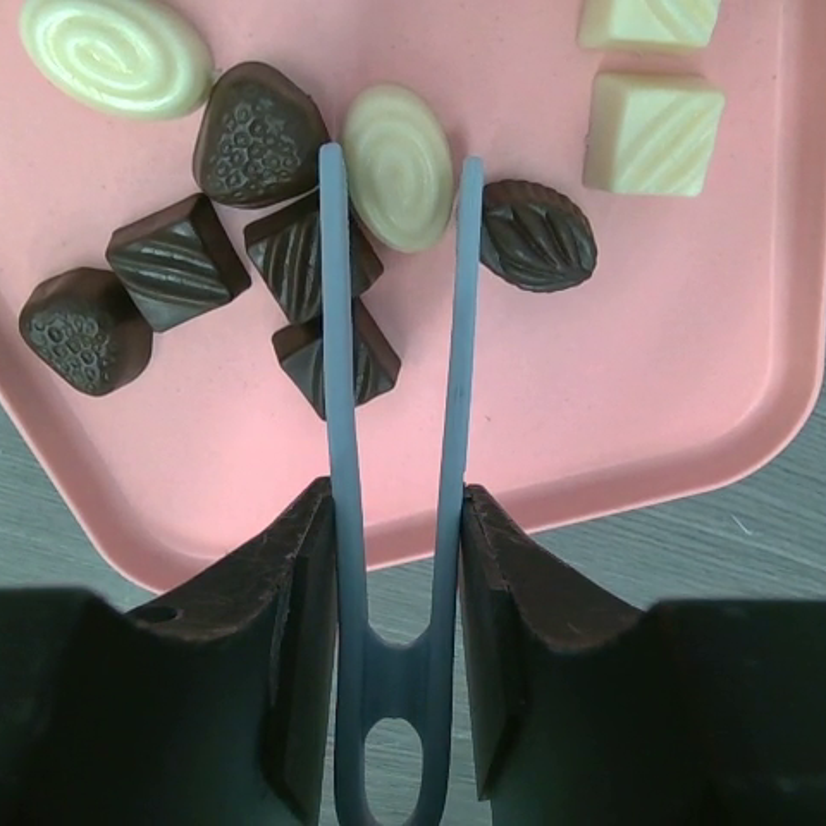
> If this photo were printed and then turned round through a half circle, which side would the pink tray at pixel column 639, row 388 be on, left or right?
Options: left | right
left
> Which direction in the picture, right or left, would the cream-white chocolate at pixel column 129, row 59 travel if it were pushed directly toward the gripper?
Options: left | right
right
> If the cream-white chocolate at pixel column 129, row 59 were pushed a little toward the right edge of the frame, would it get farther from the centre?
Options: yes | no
no
